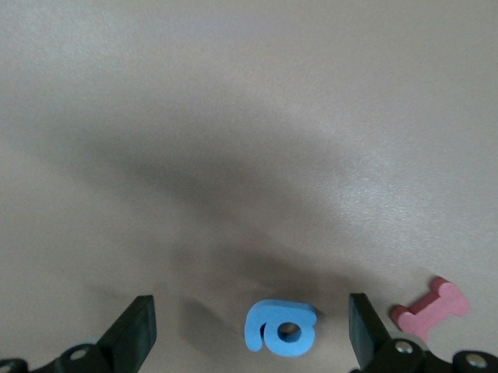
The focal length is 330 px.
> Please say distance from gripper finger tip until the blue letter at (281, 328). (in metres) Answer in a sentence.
The blue letter at (281, 328) is located 0.020 meters from the end effector's fingertips.
